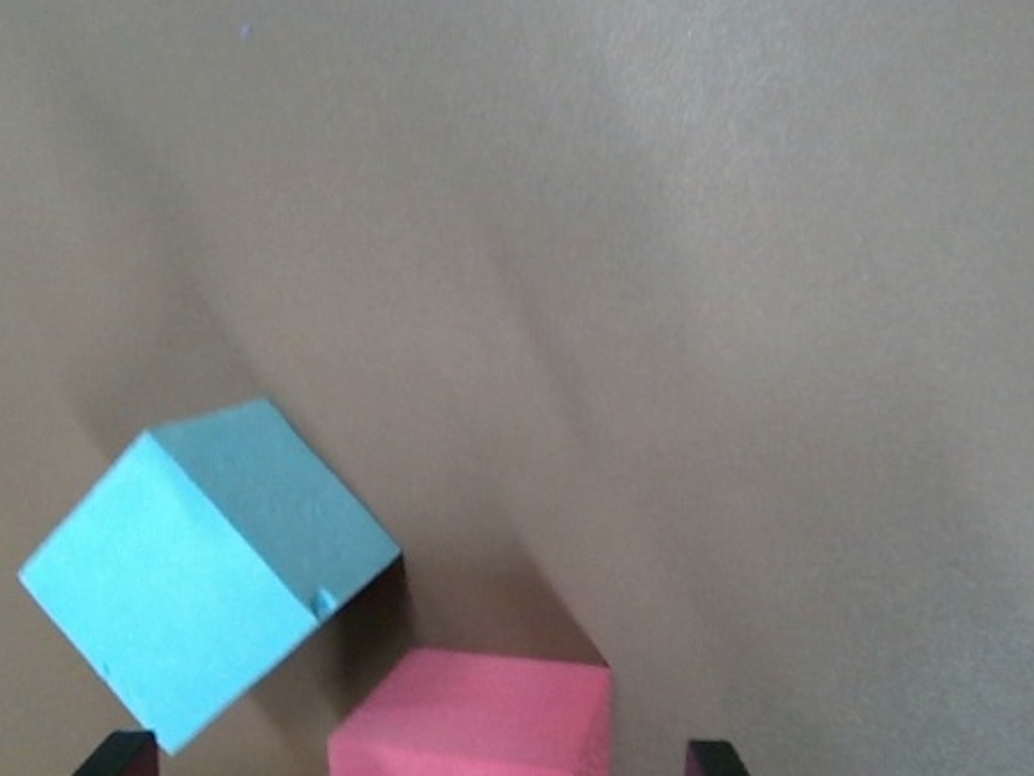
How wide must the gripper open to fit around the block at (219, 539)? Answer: ~8.0 centimetres.
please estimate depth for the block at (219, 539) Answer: ~21.2 centimetres.
